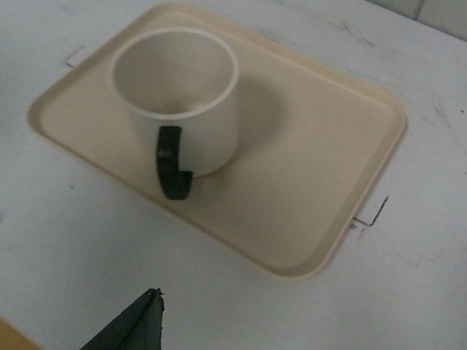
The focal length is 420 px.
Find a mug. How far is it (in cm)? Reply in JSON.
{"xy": [174, 75], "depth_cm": 37.0}
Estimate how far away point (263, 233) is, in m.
0.342
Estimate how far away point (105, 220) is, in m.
0.343
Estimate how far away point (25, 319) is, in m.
0.304
